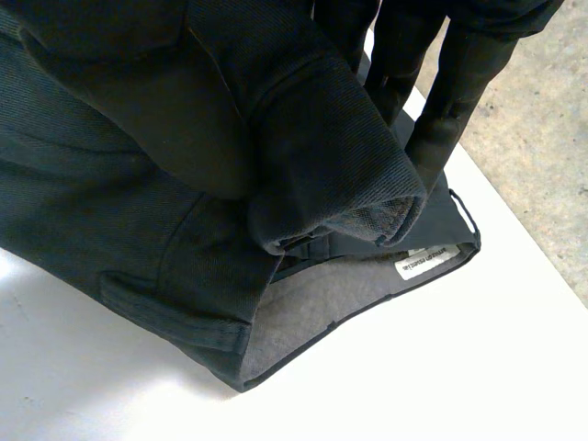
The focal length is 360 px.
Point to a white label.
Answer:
(431, 262)

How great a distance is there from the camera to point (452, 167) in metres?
0.567

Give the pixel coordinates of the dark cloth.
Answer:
[322, 156]

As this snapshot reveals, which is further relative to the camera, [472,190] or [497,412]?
[472,190]

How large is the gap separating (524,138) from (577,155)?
0.266 ft

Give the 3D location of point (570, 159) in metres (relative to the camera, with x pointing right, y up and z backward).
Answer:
(0.456, 0.095, -0.585)

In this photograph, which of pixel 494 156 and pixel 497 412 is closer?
pixel 497 412

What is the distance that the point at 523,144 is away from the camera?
61.8 cm

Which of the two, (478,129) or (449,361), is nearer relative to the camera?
(449,361)

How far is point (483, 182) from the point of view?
64.3 cm

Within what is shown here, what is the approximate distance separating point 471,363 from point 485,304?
95 millimetres

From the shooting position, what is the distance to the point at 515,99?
1.987 ft

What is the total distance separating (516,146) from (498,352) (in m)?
0.422

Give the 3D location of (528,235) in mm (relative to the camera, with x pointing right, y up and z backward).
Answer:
(424, -32, -640)

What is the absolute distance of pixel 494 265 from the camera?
0.458 m

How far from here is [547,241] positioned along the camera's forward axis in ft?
2.088

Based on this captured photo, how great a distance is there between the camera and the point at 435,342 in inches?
11.64

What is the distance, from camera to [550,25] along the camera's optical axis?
1.818 ft

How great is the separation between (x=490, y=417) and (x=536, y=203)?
0.472 meters
